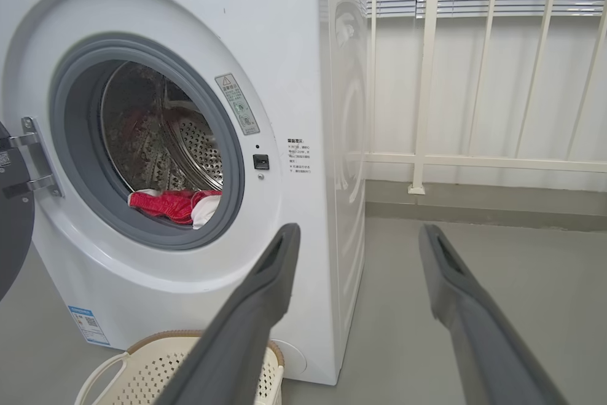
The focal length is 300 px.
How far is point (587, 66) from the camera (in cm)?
105.9
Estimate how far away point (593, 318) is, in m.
0.696
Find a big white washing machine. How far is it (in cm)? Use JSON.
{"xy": [97, 40], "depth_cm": 38.9}
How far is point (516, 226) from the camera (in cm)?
114.1
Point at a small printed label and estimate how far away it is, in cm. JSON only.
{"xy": [231, 90], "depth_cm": 38.5}
